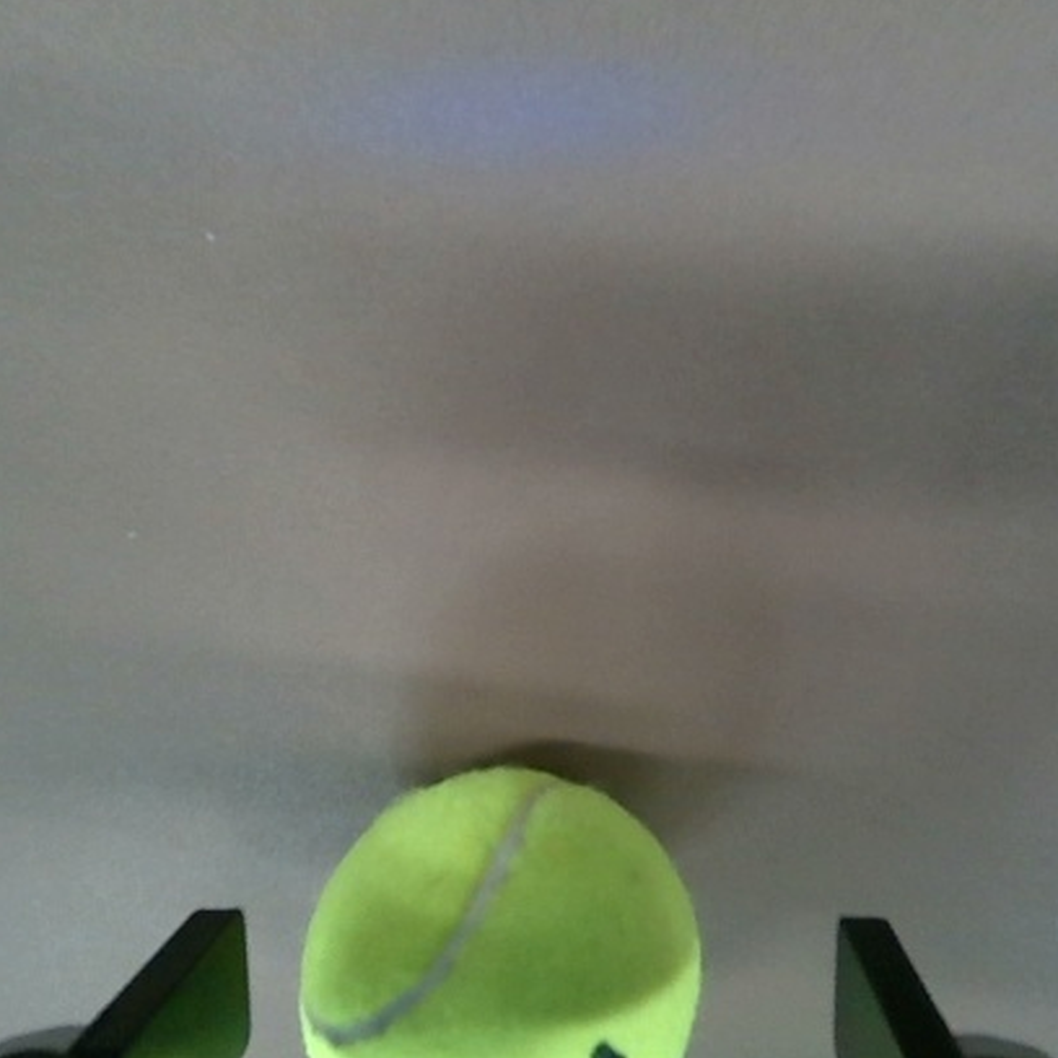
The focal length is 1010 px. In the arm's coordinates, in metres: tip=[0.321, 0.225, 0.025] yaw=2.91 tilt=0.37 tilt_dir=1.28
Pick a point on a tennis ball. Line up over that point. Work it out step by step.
Tennis ball: pixel (501, 984)
Spot straight below the gripper: (549, 937)
Error right in the picture ≈ -0.004 m
Error up in the picture ≈ 0.013 m (measured in the arm's xy plane; from this camera angle, the point appears below the landing spot)
Picture right, in the arm's axes = (cos(yaw), sin(yaw)) = (cos(2.91), sin(2.91)) = (-0.973, 0.230)
Picture up, in the arm's axes = (-sin(yaw), cos(yaw)) = (-0.230, -0.973)
Move = error right * picture right + error up * picture up = -0.004 * (-0.973, 0.230) + 0.013 * (-0.230, -0.973) = (0.001, -0.014) m
New position = tip + move = (0.321, 0.225) + (0.001, -0.014) = (0.322, 0.211) m
Distance to move = sqrt(0.001^2 + (-0.014)^2) = 0.014 m
Lined up to begin with (within 0.02 m)? 0.014 < 0.02, so yes
